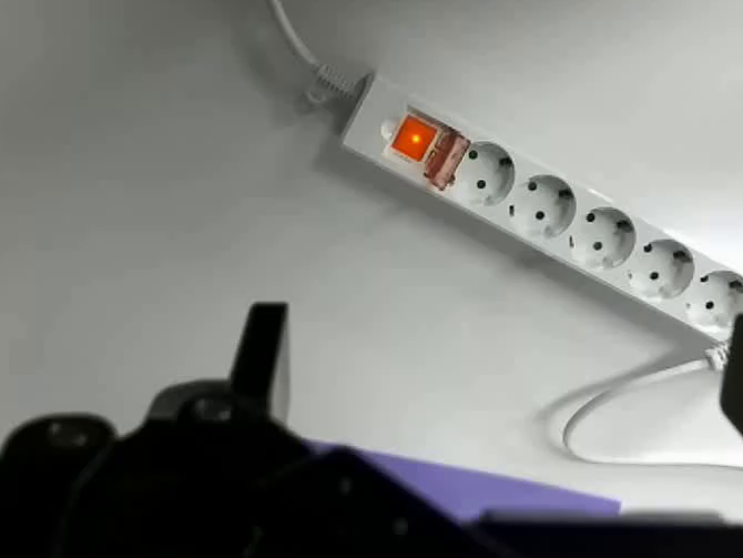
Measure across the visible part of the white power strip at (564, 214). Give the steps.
Real span: about 4.6 cm
Edges: (544, 252), (580, 184)
Apparent span = sqrt((580 - 544)^2 + (252 - 184)^2) = 77 px
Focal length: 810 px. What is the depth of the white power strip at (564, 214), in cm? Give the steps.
Depth = focal length * real span / apparent span = 810 * 4.6 / 77 = 48.4 cm
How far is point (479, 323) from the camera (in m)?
0.545
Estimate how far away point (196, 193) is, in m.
0.520
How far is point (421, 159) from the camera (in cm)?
48.7
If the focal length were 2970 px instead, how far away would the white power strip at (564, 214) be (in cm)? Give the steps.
Depth = focal length * real span / apparent span = 2970 * 4.6 / 77 = 177.4 cm
